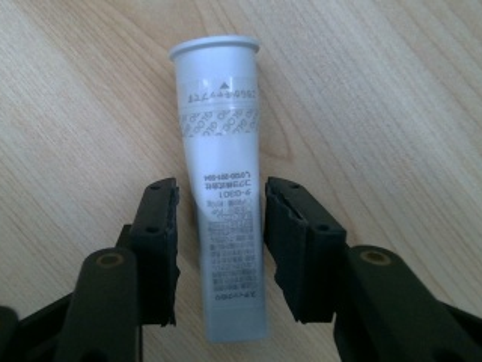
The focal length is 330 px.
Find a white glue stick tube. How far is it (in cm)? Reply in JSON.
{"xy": [213, 59], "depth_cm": 8.8}
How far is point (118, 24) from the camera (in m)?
0.110
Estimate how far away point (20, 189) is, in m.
0.116
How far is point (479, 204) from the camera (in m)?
0.118
